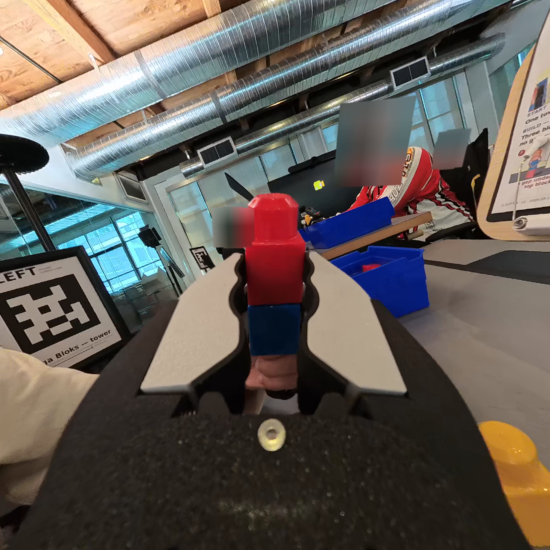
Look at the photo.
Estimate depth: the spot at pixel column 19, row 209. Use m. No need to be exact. 3.2
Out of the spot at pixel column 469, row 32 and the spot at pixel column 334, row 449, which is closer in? spot at pixel column 334, row 449
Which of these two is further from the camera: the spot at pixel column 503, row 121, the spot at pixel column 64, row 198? spot at pixel column 64, row 198
